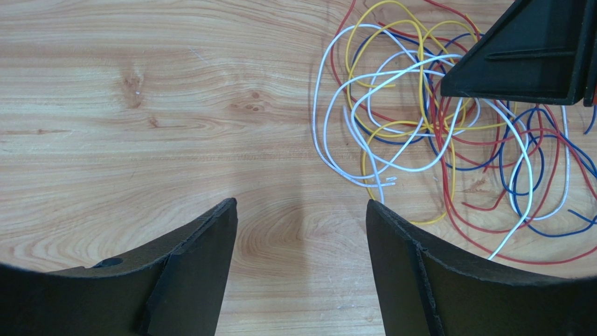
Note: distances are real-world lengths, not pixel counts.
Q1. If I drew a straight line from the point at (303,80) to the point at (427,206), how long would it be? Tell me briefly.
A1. approx 14.2 cm

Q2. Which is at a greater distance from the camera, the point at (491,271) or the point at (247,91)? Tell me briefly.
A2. The more distant is the point at (247,91).

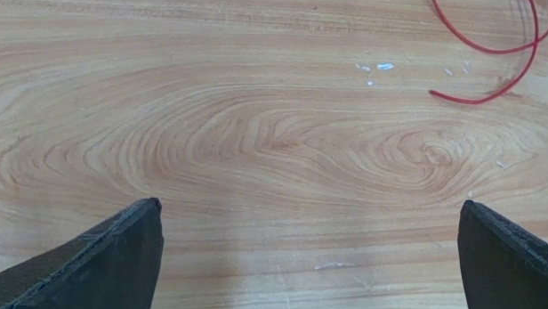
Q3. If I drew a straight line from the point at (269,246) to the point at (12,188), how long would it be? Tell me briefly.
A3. approx 9.9 cm

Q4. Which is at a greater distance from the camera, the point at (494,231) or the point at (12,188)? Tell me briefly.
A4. The more distant is the point at (12,188).

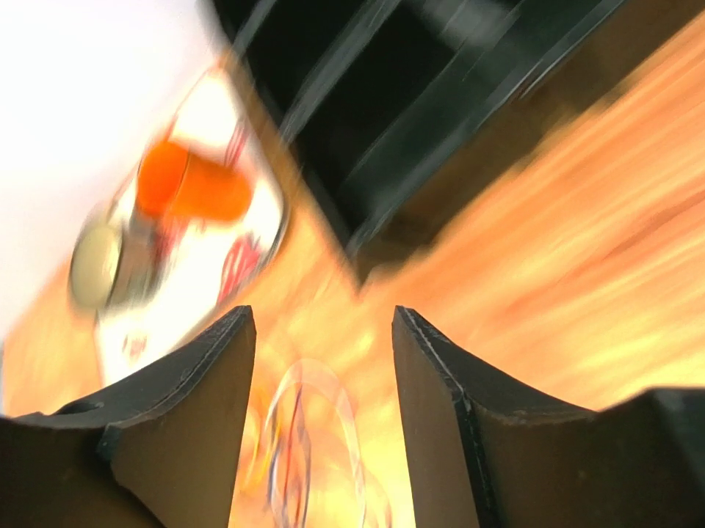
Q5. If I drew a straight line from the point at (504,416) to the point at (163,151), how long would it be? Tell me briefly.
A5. approx 46.3 cm

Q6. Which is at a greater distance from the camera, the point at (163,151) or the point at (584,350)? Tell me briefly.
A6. The more distant is the point at (163,151).

